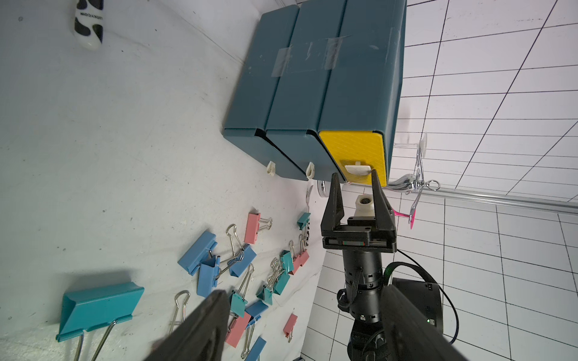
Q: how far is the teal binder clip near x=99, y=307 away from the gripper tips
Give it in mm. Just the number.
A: 202
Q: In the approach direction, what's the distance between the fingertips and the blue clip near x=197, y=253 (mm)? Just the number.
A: 138
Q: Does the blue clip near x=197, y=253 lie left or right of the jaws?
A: left
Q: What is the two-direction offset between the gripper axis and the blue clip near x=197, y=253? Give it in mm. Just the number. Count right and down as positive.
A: -135, 115
